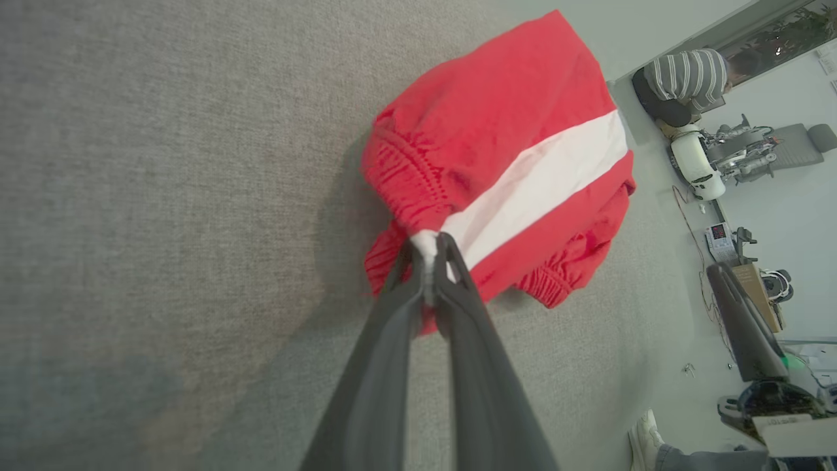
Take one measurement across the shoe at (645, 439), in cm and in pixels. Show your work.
True size ≈ 8.0 cm
Edge pixels: (629, 441), (661, 439)
Apparent size = sqrt((661 - 629)^2 + (441 - 439)^2) = 32 px
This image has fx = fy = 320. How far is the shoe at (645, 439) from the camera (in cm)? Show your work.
Distance from the camera = focal length * true size / apparent size = 320 * 8.0 / 32 = 80.0 cm
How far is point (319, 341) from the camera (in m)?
0.12
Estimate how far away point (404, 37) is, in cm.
18.9
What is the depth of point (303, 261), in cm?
11.8
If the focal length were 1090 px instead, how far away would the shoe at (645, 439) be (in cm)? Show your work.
Distance from the camera = focal length * true size / apparent size = 1090 * 8.0 / 32 = 272.5 cm
